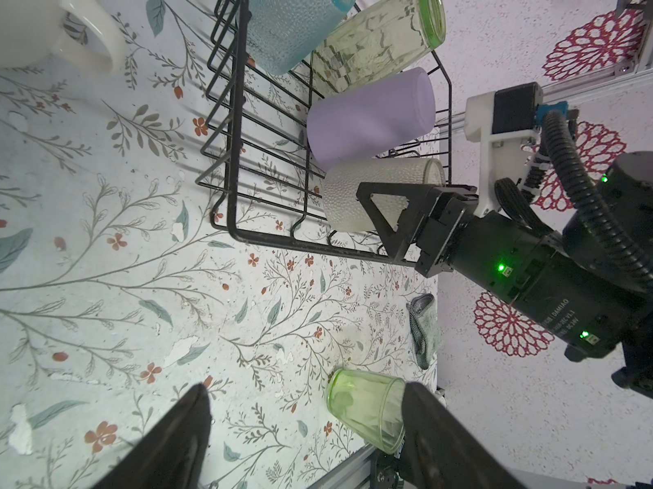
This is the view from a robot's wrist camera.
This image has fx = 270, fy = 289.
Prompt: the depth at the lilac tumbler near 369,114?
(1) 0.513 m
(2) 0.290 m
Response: 2

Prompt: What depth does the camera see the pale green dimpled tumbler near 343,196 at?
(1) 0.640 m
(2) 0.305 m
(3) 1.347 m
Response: 2

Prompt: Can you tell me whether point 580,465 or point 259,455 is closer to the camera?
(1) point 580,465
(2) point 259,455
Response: 2

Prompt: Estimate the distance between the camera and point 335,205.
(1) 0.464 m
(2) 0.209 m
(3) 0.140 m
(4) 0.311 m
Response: 4

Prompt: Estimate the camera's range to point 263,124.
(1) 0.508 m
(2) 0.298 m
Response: 2

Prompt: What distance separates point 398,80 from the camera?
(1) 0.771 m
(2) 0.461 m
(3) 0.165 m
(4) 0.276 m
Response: 4

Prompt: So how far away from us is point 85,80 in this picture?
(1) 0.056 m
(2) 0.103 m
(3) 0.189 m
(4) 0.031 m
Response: 3

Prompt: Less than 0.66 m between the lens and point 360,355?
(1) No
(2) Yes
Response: 2

